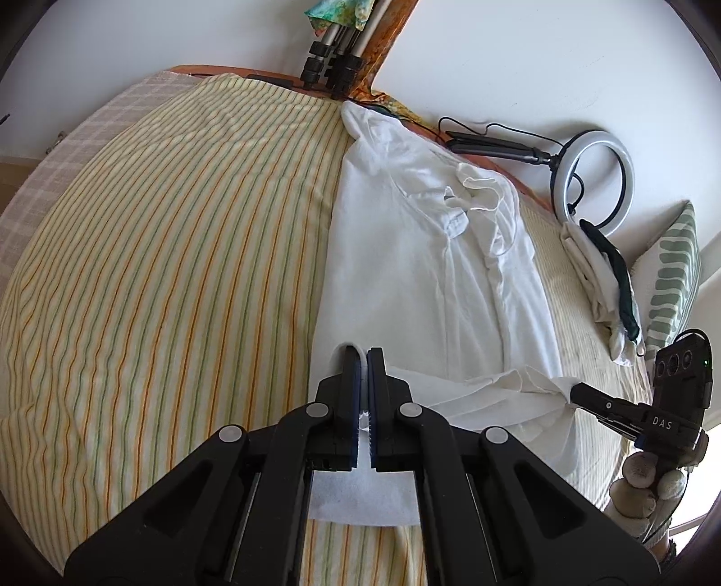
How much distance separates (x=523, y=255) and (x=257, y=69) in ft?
1.546

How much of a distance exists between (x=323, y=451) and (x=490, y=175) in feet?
1.194

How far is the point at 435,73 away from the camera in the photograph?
0.323 meters

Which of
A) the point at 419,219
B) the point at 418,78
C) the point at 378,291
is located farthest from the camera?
the point at 418,78

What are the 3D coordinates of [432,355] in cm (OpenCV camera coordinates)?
(4.4, 4.4, 16.6)

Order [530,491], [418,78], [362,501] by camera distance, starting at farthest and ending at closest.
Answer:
[418,78] → [362,501] → [530,491]

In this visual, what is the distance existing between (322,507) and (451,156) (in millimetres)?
383

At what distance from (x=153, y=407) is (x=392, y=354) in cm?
13.2

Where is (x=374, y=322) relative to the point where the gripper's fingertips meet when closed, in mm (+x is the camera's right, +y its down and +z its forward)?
(8, -13, 30)

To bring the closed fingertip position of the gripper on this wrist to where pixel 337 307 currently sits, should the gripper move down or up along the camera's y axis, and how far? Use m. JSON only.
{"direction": "up", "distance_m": 0.022}

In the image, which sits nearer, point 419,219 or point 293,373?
point 293,373

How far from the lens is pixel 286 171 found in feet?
0.665

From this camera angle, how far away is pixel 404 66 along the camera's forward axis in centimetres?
32.0

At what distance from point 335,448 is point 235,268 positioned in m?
0.115

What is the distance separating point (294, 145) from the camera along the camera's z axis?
22.4 cm

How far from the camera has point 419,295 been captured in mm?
183

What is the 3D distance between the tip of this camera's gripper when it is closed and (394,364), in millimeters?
31

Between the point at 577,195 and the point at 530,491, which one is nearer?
the point at 530,491

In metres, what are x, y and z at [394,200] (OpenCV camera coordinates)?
(0.028, -0.071, 0.225)

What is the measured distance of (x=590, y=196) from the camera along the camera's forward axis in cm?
44.9

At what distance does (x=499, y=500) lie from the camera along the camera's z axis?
1.84 inches

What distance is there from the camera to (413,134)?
1.024ft

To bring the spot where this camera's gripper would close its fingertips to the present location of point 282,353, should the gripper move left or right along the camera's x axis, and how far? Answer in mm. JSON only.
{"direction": "left", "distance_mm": 40}

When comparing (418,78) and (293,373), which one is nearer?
(293,373)

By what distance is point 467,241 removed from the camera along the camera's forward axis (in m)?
0.239

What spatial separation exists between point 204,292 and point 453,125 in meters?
0.449

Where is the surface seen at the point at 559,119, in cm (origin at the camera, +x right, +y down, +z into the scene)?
(35.5, -29.9, 33.7)
